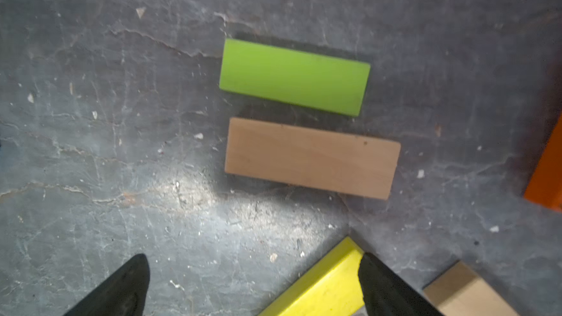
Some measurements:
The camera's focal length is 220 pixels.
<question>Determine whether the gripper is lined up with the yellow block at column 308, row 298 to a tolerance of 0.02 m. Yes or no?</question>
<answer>no</answer>
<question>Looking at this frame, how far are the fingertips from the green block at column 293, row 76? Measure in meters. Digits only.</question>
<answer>0.091</answer>
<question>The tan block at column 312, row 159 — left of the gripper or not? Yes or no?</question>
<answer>no</answer>
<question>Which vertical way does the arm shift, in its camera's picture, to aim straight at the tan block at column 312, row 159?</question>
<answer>up</answer>
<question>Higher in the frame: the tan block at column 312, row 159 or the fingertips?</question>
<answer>the tan block at column 312, row 159</answer>
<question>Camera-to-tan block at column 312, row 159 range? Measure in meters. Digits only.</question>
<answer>0.119</answer>
